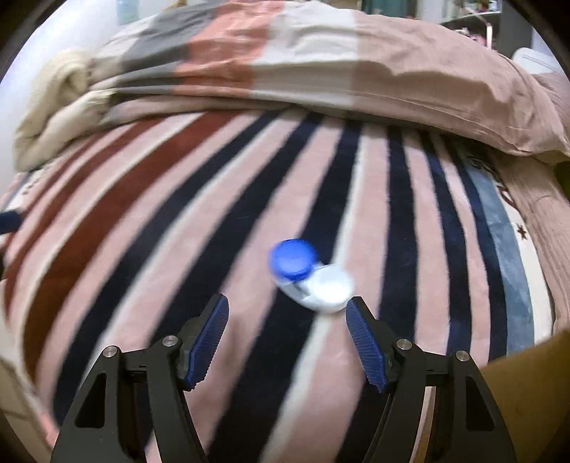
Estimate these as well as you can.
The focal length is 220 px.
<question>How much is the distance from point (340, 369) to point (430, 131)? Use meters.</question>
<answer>0.468 meters</answer>
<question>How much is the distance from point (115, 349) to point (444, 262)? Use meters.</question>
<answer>0.235 meters</answer>
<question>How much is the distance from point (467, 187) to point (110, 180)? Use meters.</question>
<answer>0.505 meters</answer>
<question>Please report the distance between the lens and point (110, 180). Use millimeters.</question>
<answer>215 millimeters</answer>
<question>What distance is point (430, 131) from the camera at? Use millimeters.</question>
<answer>340 millimeters</answer>
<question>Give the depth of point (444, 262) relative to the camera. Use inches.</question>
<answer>6.3 inches</answer>
